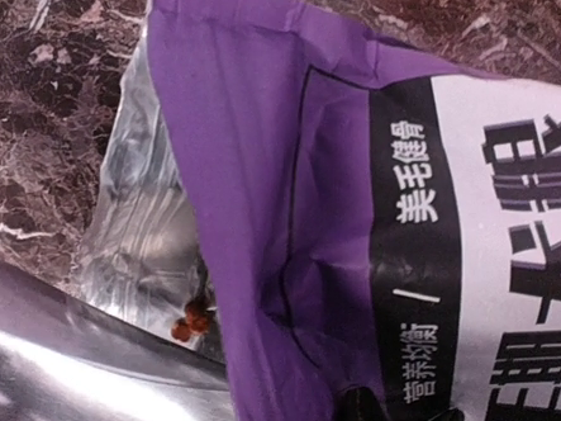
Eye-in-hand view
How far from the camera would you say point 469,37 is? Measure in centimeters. About 21 centimeters
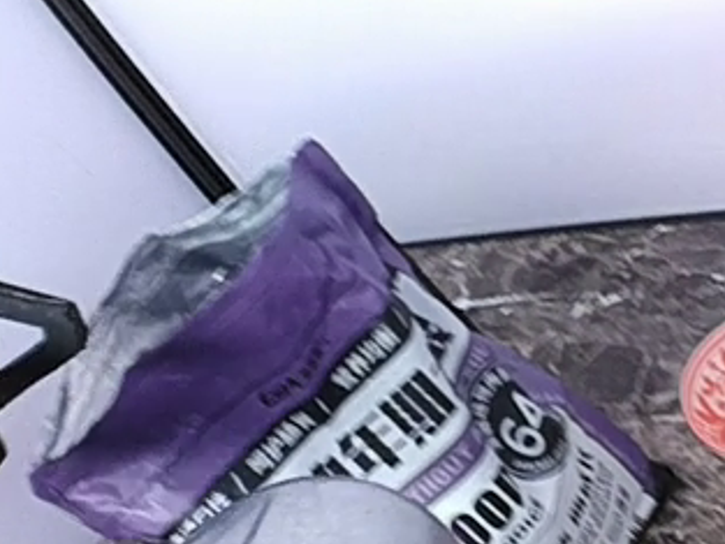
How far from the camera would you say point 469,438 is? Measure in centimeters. About 34 centimeters
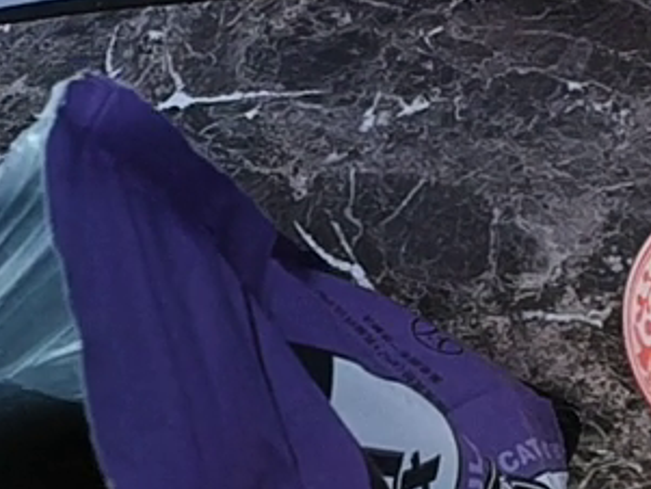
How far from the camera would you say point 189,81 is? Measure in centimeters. About 49 centimeters
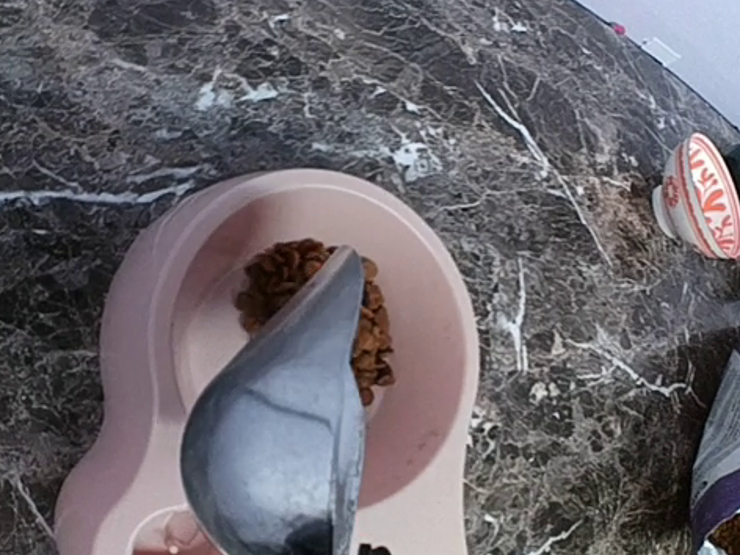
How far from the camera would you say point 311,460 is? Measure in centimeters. About 9 centimeters
